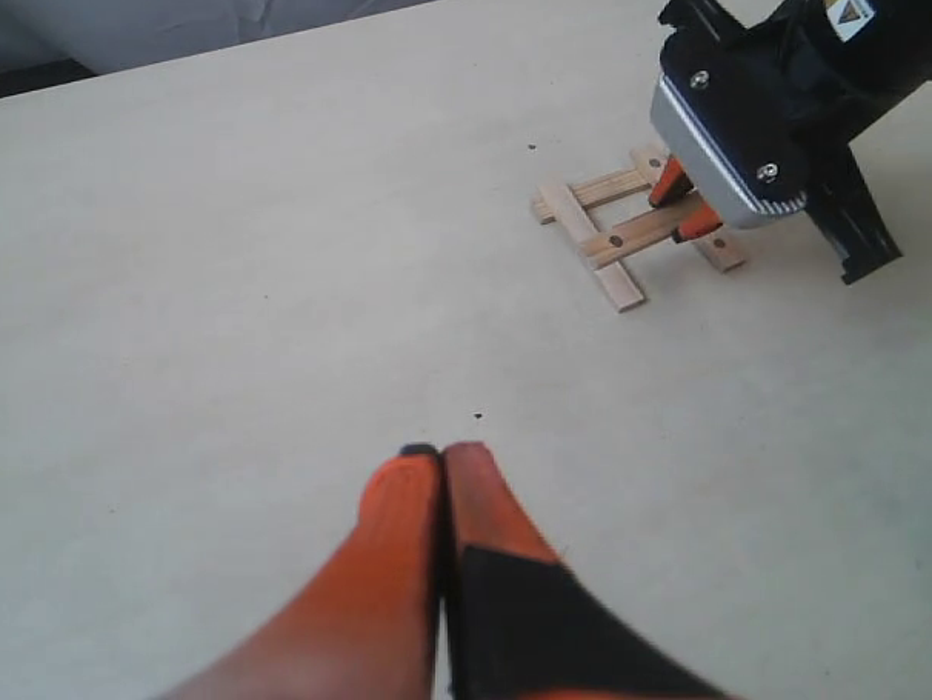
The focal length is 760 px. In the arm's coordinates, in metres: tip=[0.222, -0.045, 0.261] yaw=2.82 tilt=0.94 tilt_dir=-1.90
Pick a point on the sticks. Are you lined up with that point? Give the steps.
Sticks: pixel (625, 236)
Where the gripper would land if it went straight down: (432, 696)
Error right in the image ≈ 0.115 m
Error up in the image ≈ 0.242 m
Image right, in the arm's axes = (cos(yaw), sin(yaw)) = (cos(2.82), sin(2.82)) = (-0.949, 0.316)
Image up, in the arm's axes = (-sin(yaw), cos(yaw)) = (-0.316, -0.949)
Move = error right × image right + error up × image up = 0.115 × (-0.949, 0.316) + 0.242 × (-0.316, -0.949) = (-0.186, -0.193) m
Goal = tip + move = (0.222, -0.045) + (-0.186, -0.193) = (0.036, -0.238) m
Length of the move = √((-0.186)² + (-0.193)²) = 0.268 m
Lined up (within 0.02 m)? 0.268 ≥ 0.02, so no
